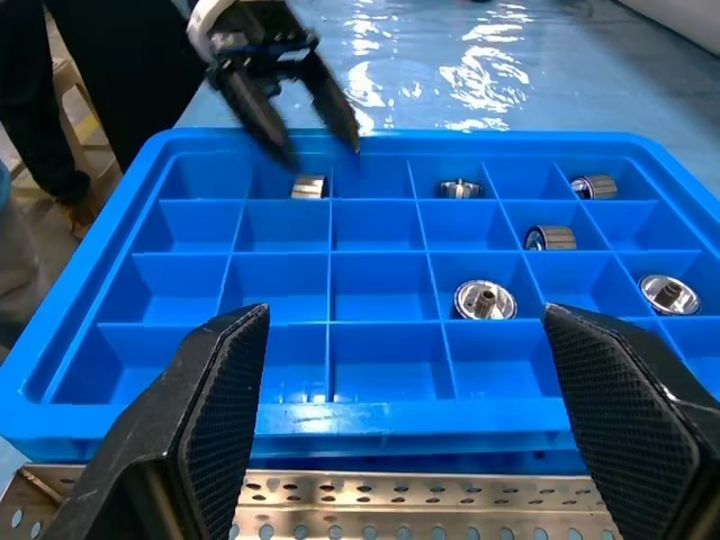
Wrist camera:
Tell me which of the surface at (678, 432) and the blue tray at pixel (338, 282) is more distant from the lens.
The blue tray at pixel (338, 282) is the farther one.
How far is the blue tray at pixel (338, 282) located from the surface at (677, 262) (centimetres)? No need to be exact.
Approximately 20 cm.
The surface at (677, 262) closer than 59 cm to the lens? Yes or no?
Yes.
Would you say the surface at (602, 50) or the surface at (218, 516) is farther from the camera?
It's the surface at (602, 50).
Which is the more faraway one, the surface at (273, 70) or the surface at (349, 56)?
The surface at (349, 56) is deeper.
